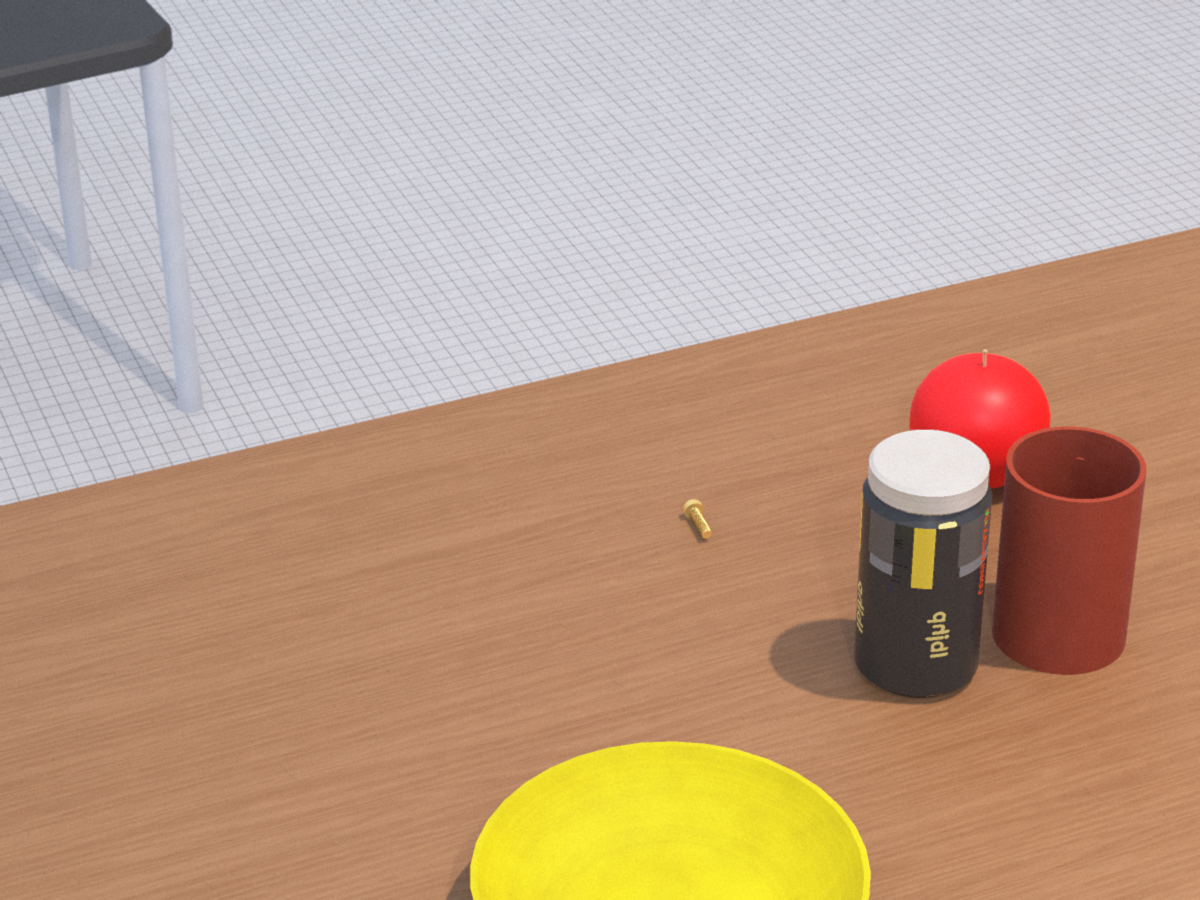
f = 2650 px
Input: Along the viewing direction, how far away is the bolt near <695, 515> (m)? Format: JSON
Output: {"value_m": 1.54}
Input: Estimate the camera's range to the mug near <1067, 549>. Give it in m. Format: JSON
Output: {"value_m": 1.37}
Input: Which one's nearer, the spot at pixel <1093, 423> or the spot at pixel <766, 809>? Format: JSON
Output: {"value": "spot at pixel <766, 809>"}
Input: distance from camera to the jar near <922, 563> (m)? Format: JSON
Output: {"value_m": 1.35}
Input: Give the depth of the spot at pixel <1059, 552> relative to the camera. Give it in m. Format: JSON
Output: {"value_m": 1.38}
Input: Distance of the bolt near <695, 515> relative to the spot at pixel <1115, 650> (m)? Format: JSON
Output: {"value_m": 0.26}
Input: which one closer to camera, the spot at pixel <1031, 471> or the spot at pixel <134, 33>? Format: JSON
Output: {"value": "spot at pixel <1031, 471>"}
Input: How far is the spot at pixel <1115, 650> from where the picture was taken (m)? Format: JSON
Output: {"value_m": 1.42}
